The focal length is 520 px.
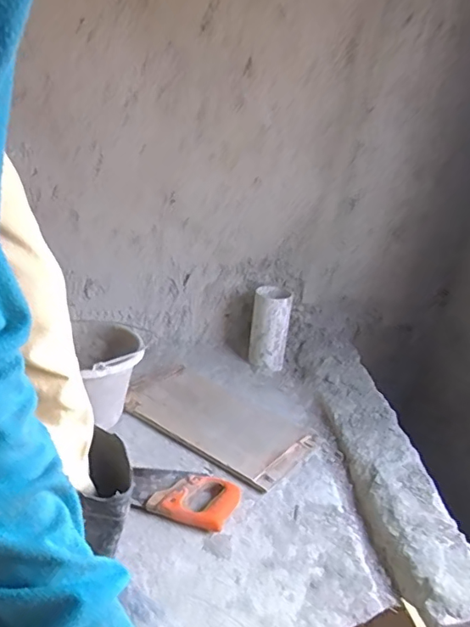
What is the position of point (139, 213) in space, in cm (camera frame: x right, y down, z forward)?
(-20.9, -21.4, 114.8)

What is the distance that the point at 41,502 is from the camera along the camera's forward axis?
278 millimetres

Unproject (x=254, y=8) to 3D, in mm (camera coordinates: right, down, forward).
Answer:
(33, -560, 1020)

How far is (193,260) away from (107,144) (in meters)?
0.31

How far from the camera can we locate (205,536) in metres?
0.78

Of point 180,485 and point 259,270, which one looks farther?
point 259,270

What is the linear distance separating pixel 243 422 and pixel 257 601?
15.48 inches

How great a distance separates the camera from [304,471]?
37.39 inches

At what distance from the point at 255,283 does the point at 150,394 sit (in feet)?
1.27

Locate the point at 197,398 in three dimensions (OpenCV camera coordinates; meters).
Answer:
(-0.082, 0.185, 1.105)

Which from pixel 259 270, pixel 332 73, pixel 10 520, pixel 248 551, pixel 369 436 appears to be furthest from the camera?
pixel 259 270

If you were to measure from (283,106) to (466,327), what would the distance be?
650 millimetres

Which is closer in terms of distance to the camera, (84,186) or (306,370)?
(84,186)

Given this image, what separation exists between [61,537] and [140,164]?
935 mm

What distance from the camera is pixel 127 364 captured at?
2.978ft

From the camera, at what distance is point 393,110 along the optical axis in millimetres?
1124

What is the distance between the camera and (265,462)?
936 millimetres

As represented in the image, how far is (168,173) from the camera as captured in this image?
1111mm

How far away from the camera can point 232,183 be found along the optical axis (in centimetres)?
114.8

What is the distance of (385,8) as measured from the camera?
3.441ft

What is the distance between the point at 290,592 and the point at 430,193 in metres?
1.00

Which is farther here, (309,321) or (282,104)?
(309,321)

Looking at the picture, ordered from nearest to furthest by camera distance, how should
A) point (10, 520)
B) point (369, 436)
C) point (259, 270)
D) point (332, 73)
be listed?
1. point (10, 520)
2. point (369, 436)
3. point (332, 73)
4. point (259, 270)
